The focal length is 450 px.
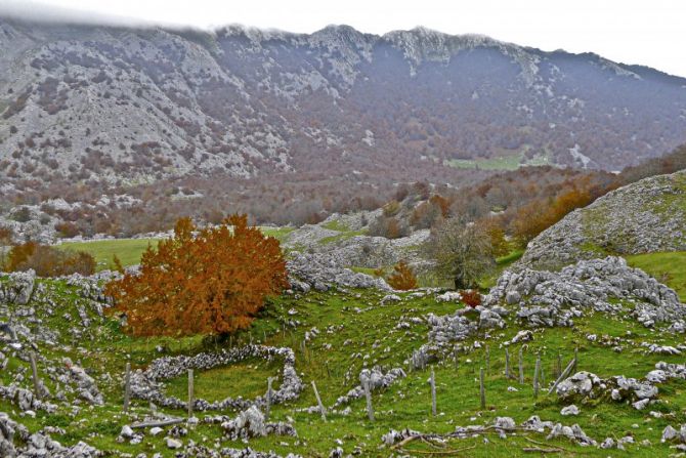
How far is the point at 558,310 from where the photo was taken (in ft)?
113

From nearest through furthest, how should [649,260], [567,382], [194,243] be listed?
1. [567,382]
2. [194,243]
3. [649,260]

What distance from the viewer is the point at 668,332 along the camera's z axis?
1215 inches

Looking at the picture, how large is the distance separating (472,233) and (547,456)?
4412 cm

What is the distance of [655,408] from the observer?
64.0 feet

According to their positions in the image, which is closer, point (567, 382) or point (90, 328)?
point (567, 382)

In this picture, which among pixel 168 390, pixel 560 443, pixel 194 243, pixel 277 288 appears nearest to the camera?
pixel 560 443

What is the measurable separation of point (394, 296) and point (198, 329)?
20.3 metres

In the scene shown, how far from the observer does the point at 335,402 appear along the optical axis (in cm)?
2858

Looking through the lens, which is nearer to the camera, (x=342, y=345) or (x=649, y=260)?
(x=342, y=345)

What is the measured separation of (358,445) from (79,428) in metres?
10.6

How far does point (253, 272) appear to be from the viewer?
135 feet

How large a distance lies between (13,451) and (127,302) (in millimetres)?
27037

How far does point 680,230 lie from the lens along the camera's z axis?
72875mm

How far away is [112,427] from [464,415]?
50.7 ft

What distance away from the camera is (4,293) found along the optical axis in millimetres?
40250

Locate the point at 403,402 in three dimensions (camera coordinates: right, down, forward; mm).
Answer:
(3497, 9932, 25625)

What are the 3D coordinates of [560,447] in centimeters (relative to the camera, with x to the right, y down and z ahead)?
(826, 828, 1695)

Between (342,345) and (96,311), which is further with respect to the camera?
(96,311)

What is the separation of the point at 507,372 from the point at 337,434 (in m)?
12.0

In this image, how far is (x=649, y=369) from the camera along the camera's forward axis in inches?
978

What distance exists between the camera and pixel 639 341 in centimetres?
2961

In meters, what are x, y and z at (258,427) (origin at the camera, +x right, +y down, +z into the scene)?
(-3.51, 8.25, 18.53)
